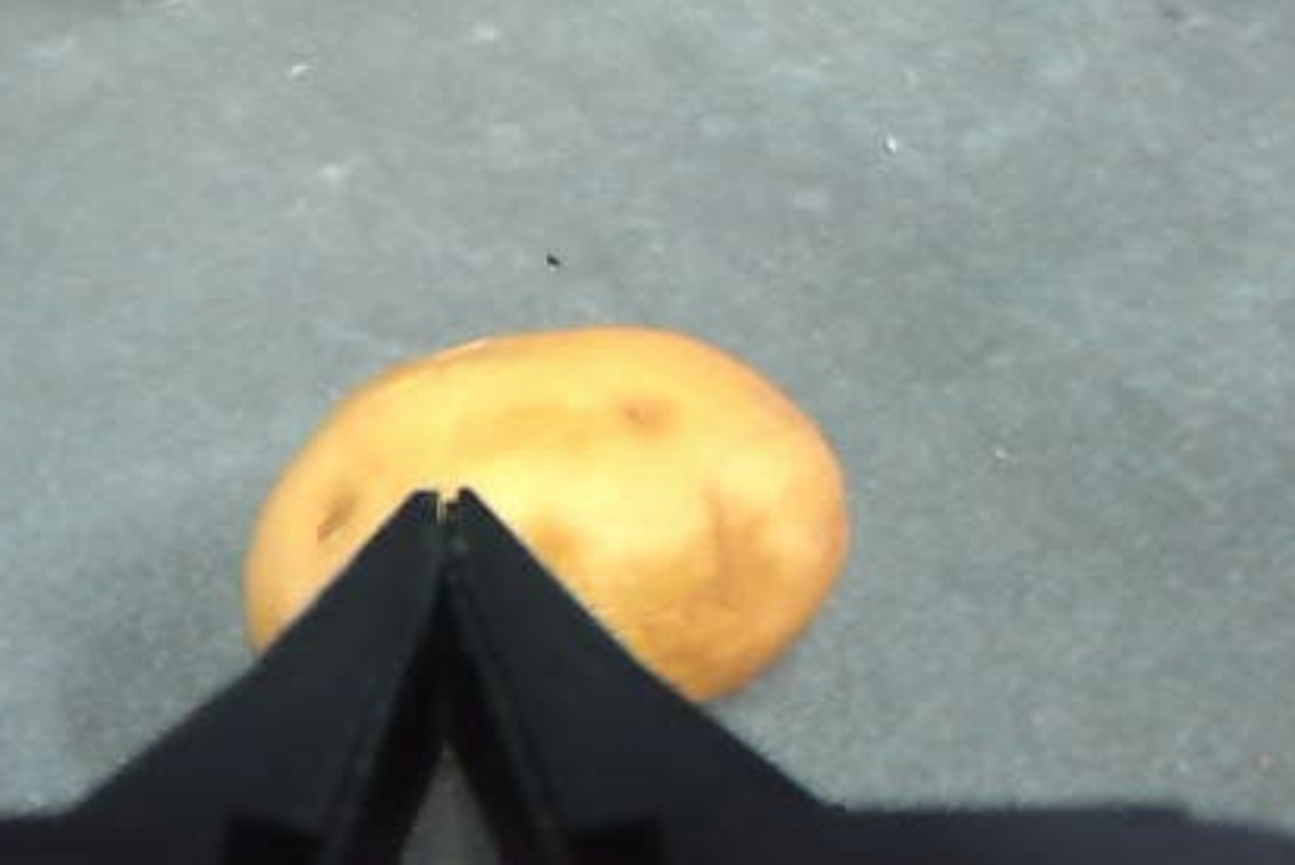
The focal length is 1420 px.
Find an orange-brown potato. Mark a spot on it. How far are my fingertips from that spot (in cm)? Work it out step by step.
Where the fingertips would meet: pixel (452, 593), depth ≈ 12.3 cm
Orange-brown potato: pixel (561, 495), depth ≈ 19.3 cm
Ahead = object depth - fingertip depth = 19.3 - 12.3 = 7.0 cm
Right of the fingertips ≈ 1.5 cm
Down from the fingertips ≈ 0.4 cm
Distance = sqrt(ahead^2 + right^2 + down^2) = sqrt(7.0^2 + 1.5^2 + 0.4^2) = 7.2 cm
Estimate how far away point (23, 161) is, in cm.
37.9
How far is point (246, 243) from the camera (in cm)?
34.2
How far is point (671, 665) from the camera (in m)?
0.197
